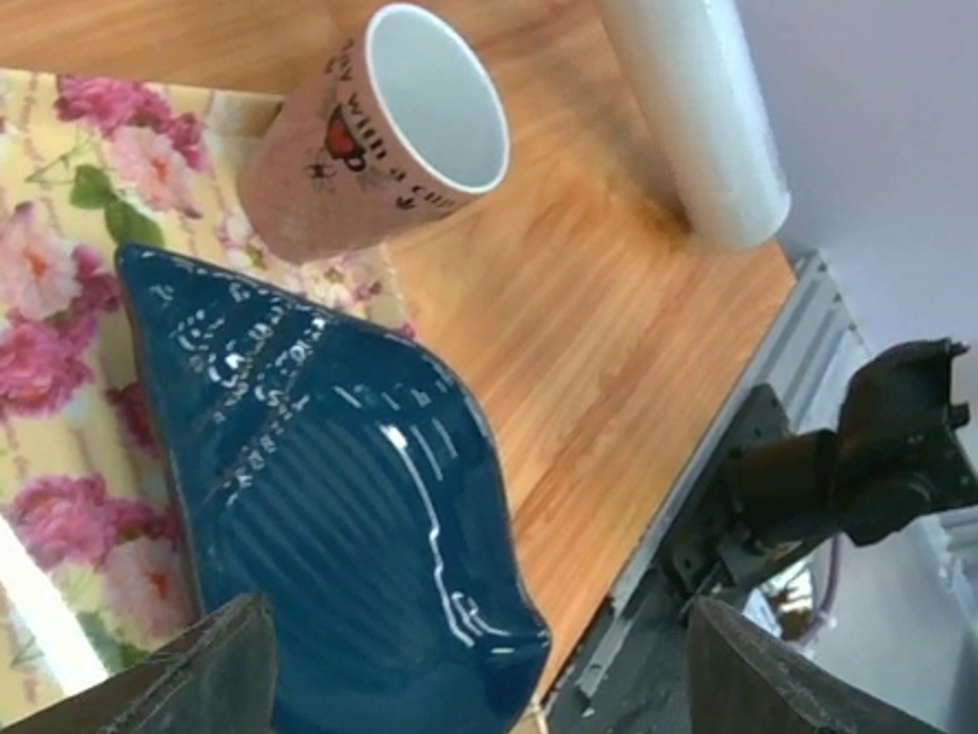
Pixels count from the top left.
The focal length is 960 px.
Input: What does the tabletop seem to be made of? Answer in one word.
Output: Wood
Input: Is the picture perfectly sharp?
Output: No, it looks somewhat soft and grainy, with fine details smeared.
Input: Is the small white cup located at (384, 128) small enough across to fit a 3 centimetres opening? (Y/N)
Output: N
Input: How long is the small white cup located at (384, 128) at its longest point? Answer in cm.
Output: About 10.2 centimetres
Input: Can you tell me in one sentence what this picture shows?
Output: A pink cup with printed text and a glossy dark blue leaf-shaped dish sit on a floral mat on a wooden table, with a white cylinder nearby and black equipment at the table's edge.
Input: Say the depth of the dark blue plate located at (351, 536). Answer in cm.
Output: About 34.3 centimetres
